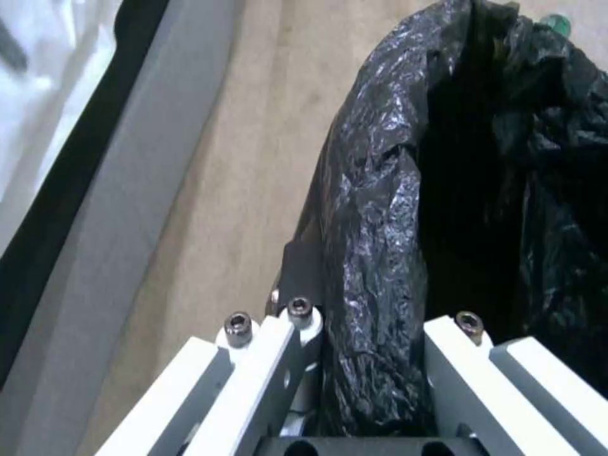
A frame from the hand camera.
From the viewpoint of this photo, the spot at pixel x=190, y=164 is 66.1 cm away.
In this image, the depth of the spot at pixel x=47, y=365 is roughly 38.2 cm.
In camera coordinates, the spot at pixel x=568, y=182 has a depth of 16.6 cm.
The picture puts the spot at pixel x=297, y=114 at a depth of 68.1 cm.
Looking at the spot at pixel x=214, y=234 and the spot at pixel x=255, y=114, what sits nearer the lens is the spot at pixel x=214, y=234.
